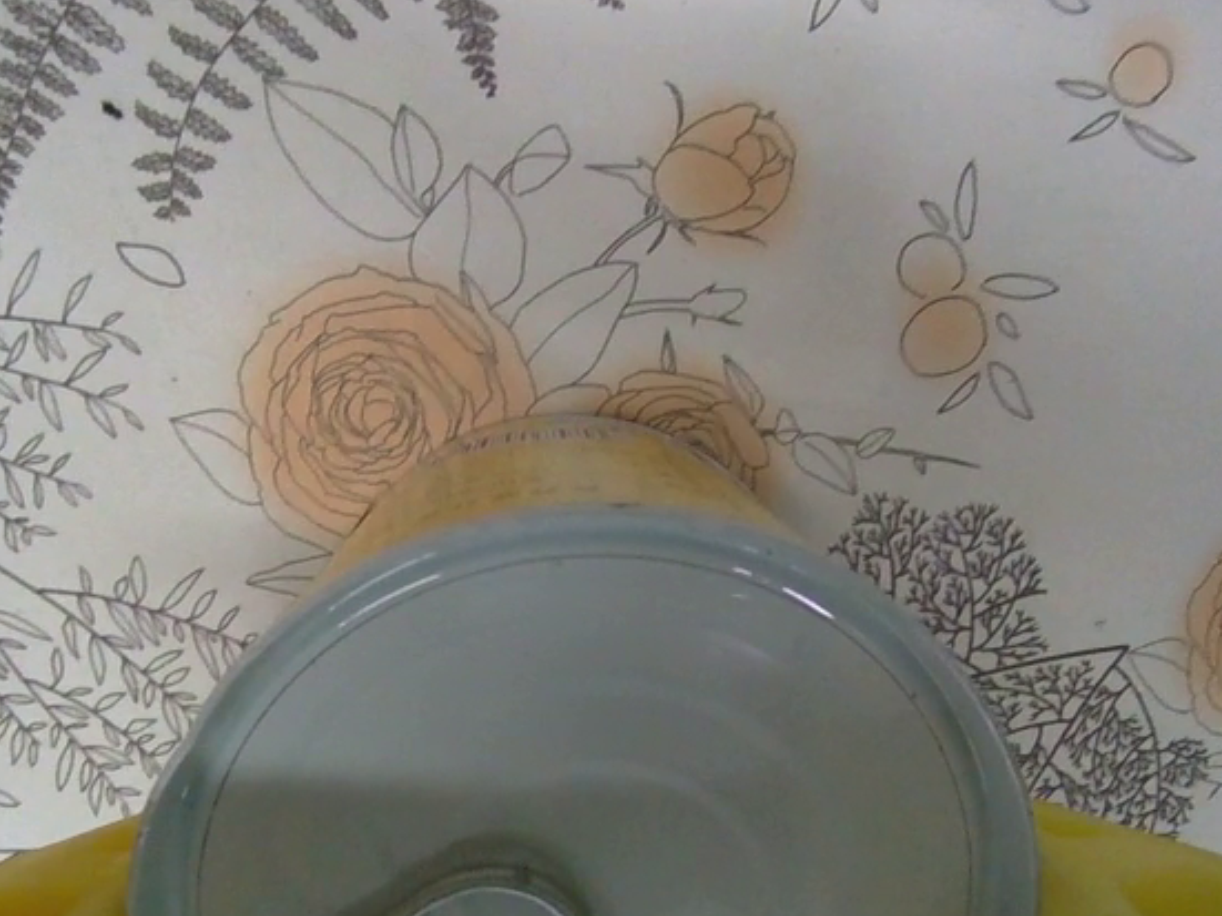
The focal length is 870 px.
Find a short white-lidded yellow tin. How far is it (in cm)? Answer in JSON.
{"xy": [588, 772], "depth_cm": 6.6}
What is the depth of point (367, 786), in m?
0.066
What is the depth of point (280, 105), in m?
0.111
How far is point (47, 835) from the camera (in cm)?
13.3
